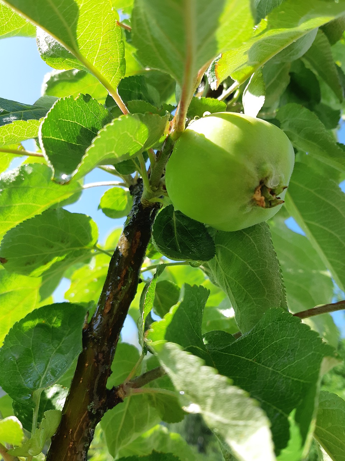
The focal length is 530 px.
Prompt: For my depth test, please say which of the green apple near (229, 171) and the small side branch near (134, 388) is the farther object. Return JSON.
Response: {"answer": "small side branch"}

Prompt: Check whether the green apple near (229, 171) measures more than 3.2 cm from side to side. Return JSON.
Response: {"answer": true}

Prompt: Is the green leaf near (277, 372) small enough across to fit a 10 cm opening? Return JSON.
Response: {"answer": true}

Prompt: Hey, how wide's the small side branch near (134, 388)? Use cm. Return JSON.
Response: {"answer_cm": 0.7}

